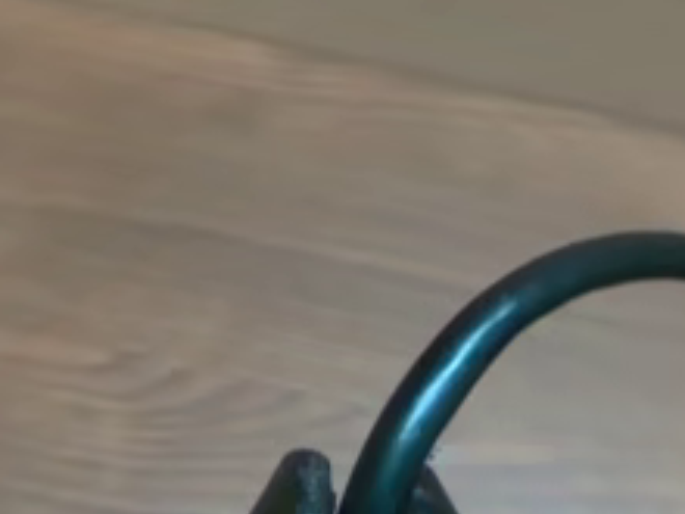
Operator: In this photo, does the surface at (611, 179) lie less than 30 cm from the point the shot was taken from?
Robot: No.
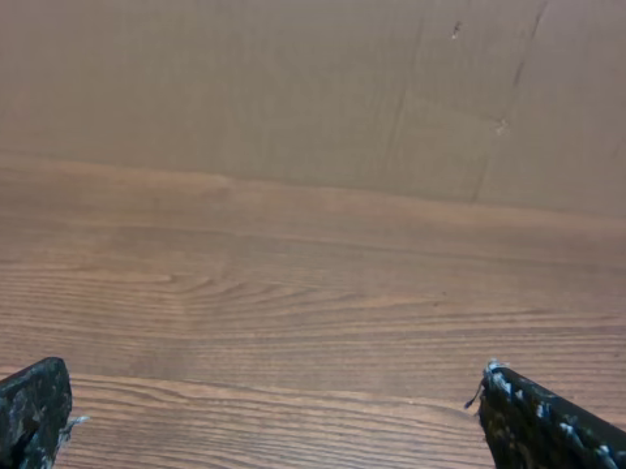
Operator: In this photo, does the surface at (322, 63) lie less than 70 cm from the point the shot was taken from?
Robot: Yes.
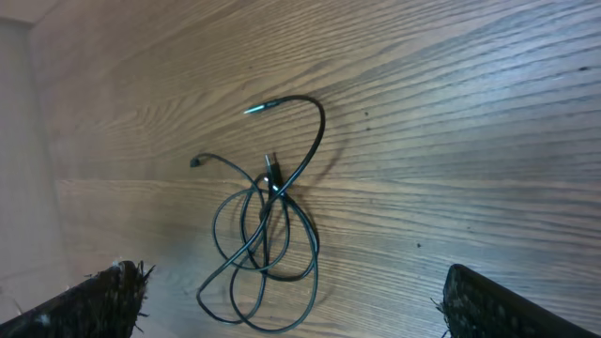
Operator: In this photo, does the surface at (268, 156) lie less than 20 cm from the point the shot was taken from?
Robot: No.
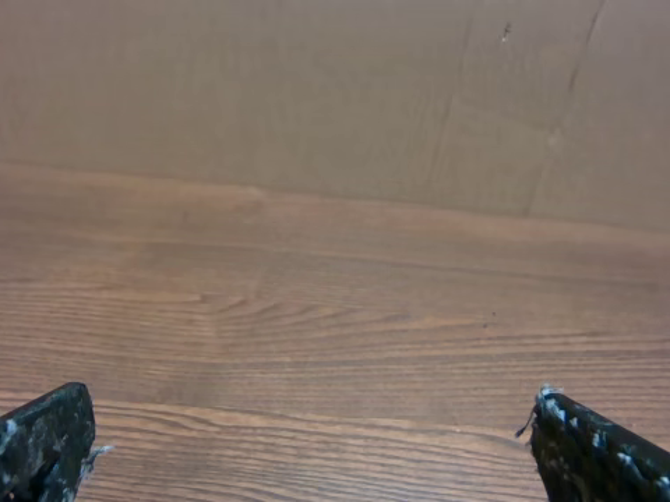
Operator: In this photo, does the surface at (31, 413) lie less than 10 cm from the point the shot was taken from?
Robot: Yes.
